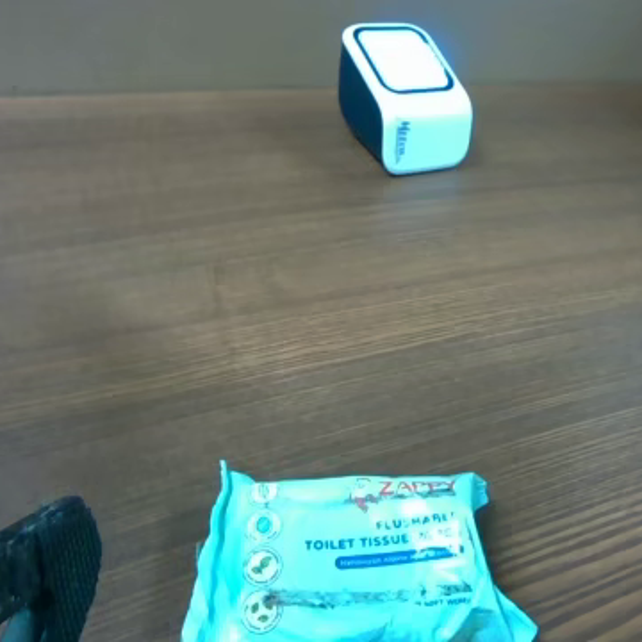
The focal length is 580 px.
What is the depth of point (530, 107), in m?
0.657
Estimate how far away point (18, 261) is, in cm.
35.9
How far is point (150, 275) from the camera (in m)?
0.365
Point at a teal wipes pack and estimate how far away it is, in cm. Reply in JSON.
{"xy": [345, 559], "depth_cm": 21.9}
